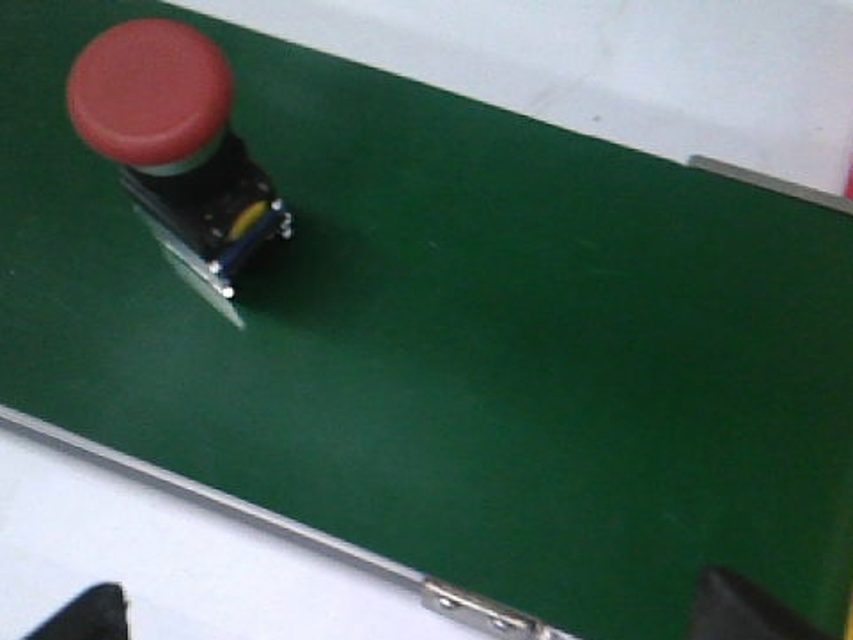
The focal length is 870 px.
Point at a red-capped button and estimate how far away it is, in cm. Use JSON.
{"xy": [149, 80], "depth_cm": 18.7}
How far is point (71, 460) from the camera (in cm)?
32.5
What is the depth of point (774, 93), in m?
0.362
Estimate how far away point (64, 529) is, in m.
0.317
